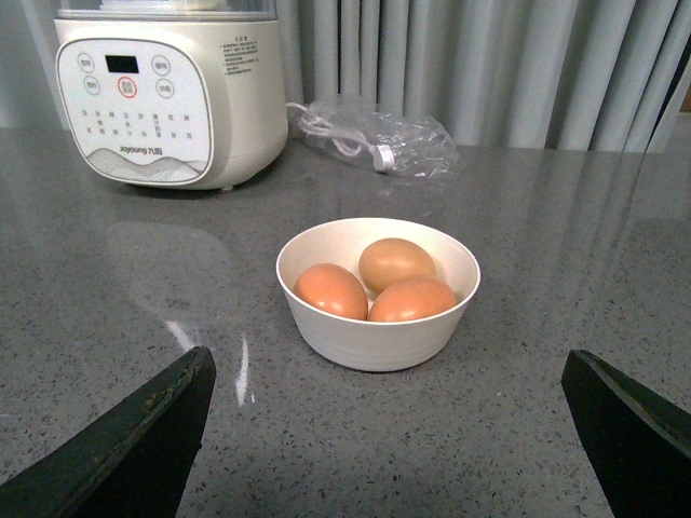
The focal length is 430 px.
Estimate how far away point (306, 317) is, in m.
0.22
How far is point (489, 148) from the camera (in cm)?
64.0
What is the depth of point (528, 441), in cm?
20.1
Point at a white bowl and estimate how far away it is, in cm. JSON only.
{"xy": [356, 344], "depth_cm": 21.7}
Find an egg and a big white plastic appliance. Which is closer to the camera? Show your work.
Egg: pixel (327, 286), depth ≈ 24.1 cm
Big white plastic appliance: pixel (171, 83), depth ≈ 37.2 cm
Depths: 24.1 < 37.2
Answer: egg
